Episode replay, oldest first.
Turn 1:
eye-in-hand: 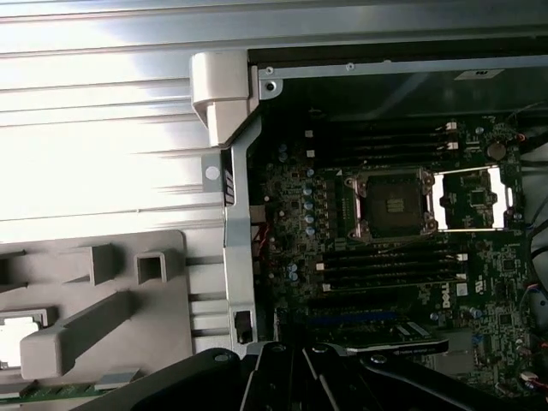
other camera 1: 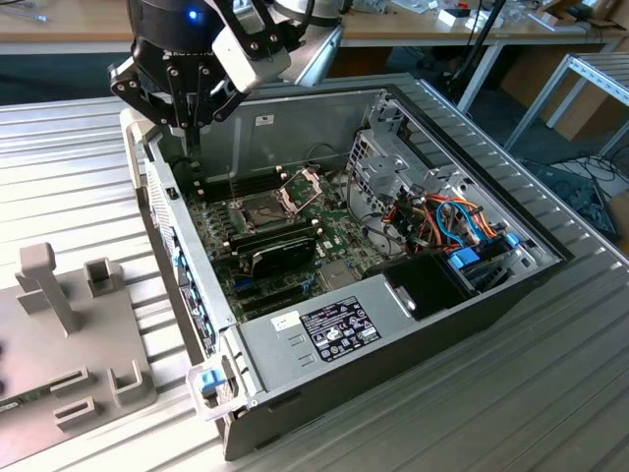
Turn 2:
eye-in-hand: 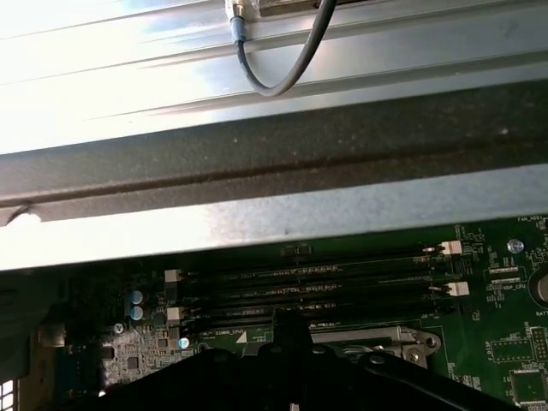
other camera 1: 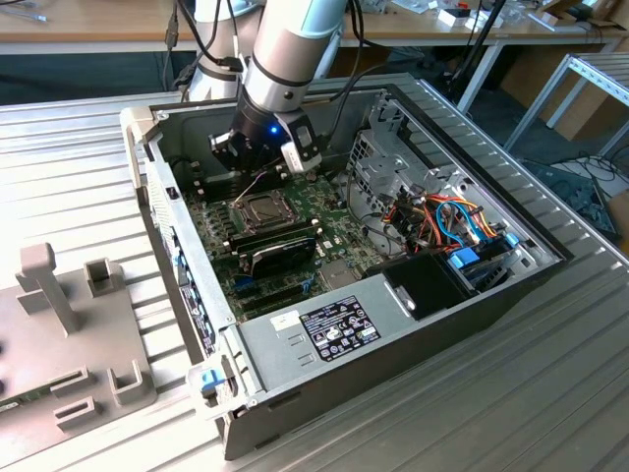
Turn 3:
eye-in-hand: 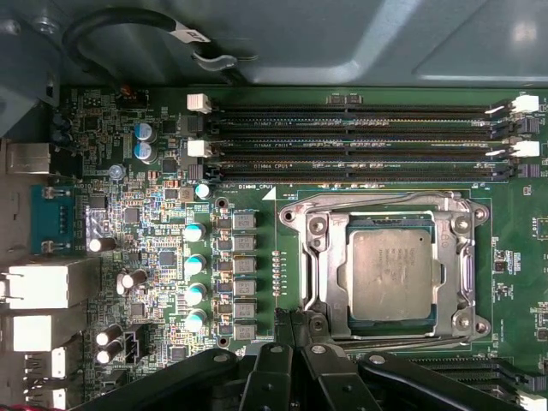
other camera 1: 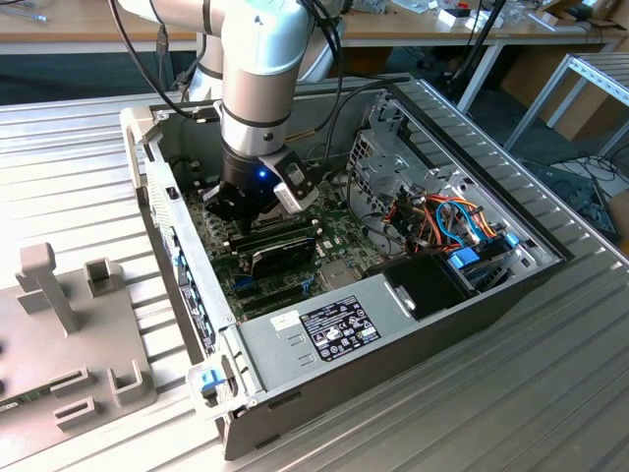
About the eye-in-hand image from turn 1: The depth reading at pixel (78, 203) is 370 mm.
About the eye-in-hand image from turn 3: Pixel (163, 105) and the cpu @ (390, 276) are 137 mm apart.
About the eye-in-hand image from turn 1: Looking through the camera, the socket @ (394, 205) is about 358 mm away.
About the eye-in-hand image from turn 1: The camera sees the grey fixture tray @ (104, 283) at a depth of 364 mm.
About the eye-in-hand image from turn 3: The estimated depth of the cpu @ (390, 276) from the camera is 160 mm.
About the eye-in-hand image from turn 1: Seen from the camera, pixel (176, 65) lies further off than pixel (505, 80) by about 106 mm.
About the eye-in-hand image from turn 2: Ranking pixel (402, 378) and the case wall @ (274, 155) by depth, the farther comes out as pixel (402, 378).
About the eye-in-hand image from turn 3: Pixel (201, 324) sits 157 mm from the camera.
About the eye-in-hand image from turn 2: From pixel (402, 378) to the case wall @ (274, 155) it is 75 mm.
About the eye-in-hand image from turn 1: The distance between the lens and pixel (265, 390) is 88 mm.
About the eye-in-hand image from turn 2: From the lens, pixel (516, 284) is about 184 mm away.
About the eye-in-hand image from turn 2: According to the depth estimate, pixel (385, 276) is 190 mm from the camera.
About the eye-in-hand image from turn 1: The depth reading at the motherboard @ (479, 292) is 362 mm.
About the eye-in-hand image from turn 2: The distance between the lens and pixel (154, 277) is 207 mm.
